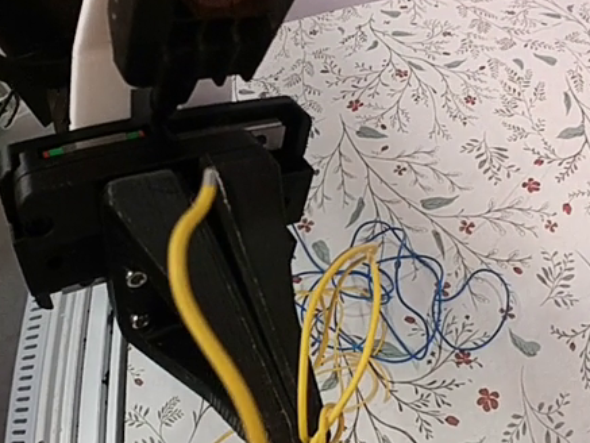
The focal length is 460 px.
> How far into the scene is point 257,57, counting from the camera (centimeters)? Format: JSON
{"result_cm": 10.4}
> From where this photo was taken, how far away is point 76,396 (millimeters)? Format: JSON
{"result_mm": 352}
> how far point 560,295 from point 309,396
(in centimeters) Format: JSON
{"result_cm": 29.4}
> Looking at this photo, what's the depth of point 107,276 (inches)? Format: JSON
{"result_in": 5.7}
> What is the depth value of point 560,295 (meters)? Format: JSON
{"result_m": 0.314}
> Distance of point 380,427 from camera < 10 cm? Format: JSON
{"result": false}
